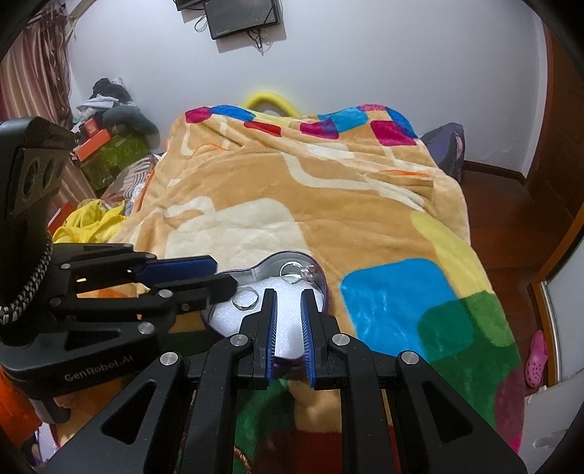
depth to the heart-shaped box at (268,264) (inches)	7.4
depth to the point at (121,166) (inches)	49.0
depth to the point at (311,352) (inches)	2.9
depth to the point at (217,187) (inches)	12.0
depth to the point at (283,140) (inches)	20.7
